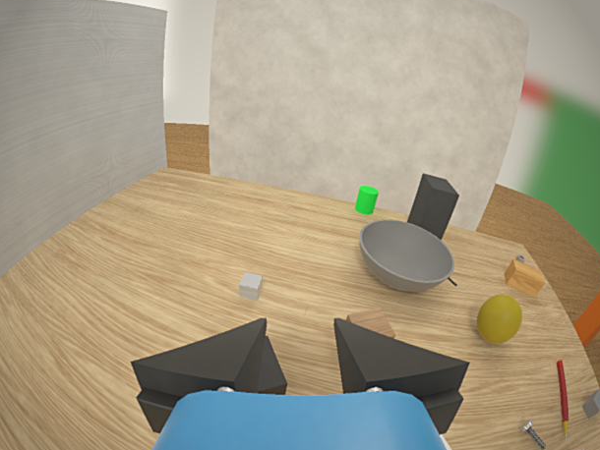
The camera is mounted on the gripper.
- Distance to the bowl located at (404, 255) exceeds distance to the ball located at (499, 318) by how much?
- 14.5cm
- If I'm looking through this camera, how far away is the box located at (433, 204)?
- 33.3cm
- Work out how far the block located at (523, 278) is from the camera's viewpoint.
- 28.2cm
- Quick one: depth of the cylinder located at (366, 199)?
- 42.7cm
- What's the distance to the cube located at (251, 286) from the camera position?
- 24.4cm
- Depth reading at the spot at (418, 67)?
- 50.4cm
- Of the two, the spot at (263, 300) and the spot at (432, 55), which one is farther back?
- the spot at (432, 55)
